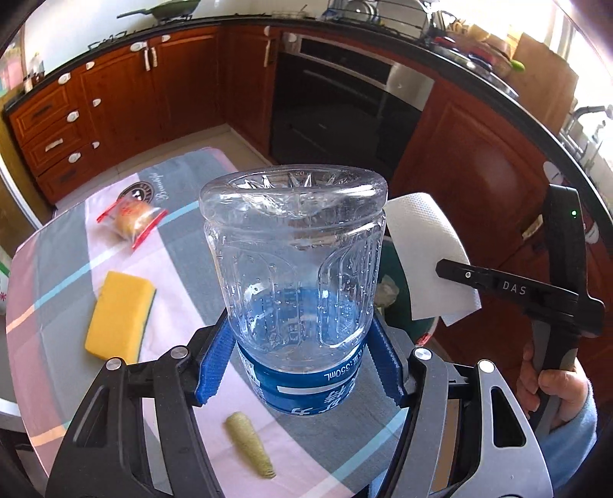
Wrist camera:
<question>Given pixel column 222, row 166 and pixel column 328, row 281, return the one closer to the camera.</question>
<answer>pixel column 328, row 281</answer>
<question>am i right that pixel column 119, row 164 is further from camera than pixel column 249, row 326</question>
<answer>yes</answer>
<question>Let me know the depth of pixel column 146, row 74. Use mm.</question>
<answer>728 millimeters</answer>
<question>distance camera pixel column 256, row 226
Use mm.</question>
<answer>65 millimeters</answer>
